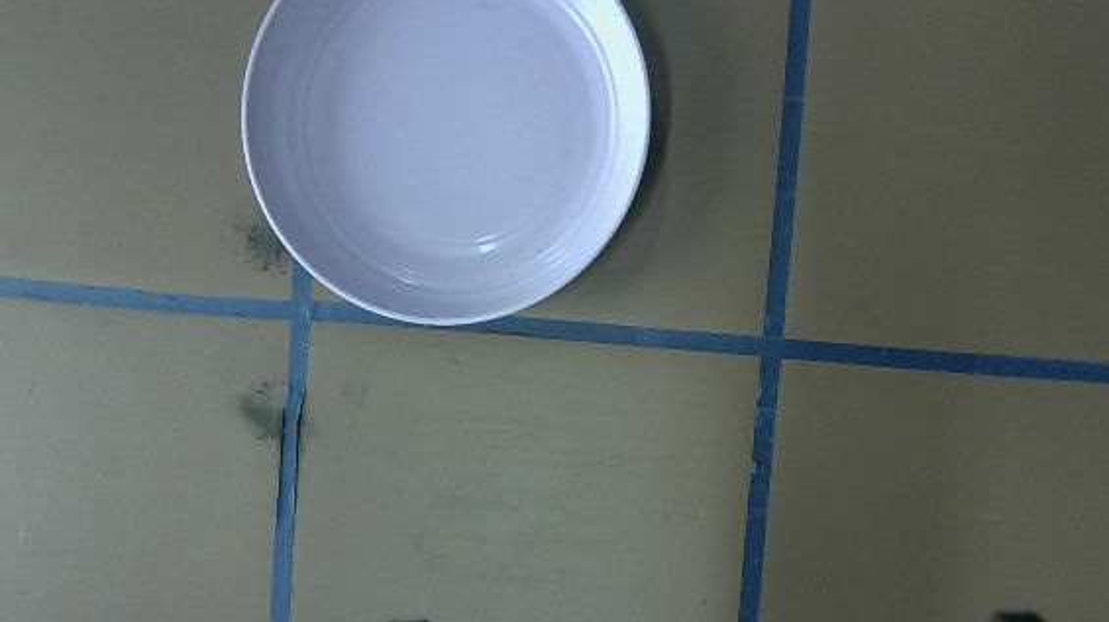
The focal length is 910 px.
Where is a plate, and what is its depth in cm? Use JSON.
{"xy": [446, 103], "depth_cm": 45.4}
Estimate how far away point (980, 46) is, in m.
0.433
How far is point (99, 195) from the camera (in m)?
0.475
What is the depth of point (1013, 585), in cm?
43.9
